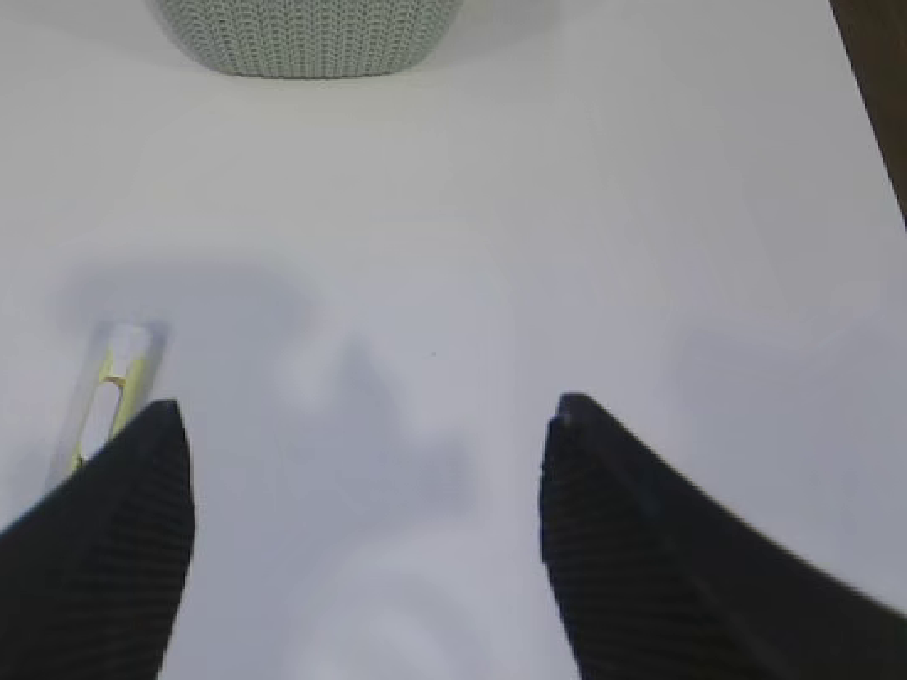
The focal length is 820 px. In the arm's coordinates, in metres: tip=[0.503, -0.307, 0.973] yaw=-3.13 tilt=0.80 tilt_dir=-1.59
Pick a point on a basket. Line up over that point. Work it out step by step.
Basket: pixel (258, 26)
Going straight down, the gripper lands at: (337, 509)
Error right in the image ≈ -0.033 m
Error up in the image ≈ 0.188 m
Image right, in the arm's axes = (cos(yaw), sin(yaw)) = (cos(-3.13), sin(-3.13)) = (-1.000, -0.012)
Image up, in the arm's axes = (-sin(yaw), cos(yaw)) = (0.012, -1.000)
Move = error right * image right + error up * image up = -0.033 * (-1.000, -0.012) + 0.188 * (0.012, -1.000) = (0.035, -0.188) m
New position = tip + move = (0.503, -0.307) + (0.035, -0.188) = (0.538, -0.495) m
Distance to move = sqrt(0.035^2 + (-0.188)^2) = 0.191 m
Lined up before the move (within 0.02 m)? 0.191 >= 0.02, so no
